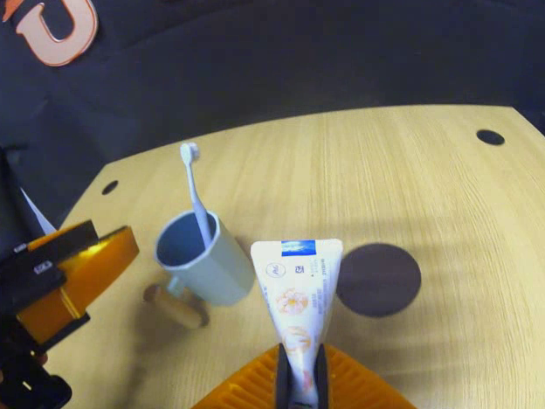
<question>What's the camera depth reading for the spot at (320,185)?
A. 37.2 cm
B. 81.2 cm</question>
<answer>A</answer>
<question>In terms of distance to the camera, which is greater: the spot at (381,210) or the spot at (152,237)?
A. the spot at (152,237)
B. the spot at (381,210)</question>
<answer>A</answer>
<question>Tell me which of the spot at (169,165) and the spot at (165,398) sits nearer to the lens.
A. the spot at (165,398)
B. the spot at (169,165)</question>
<answer>A</answer>
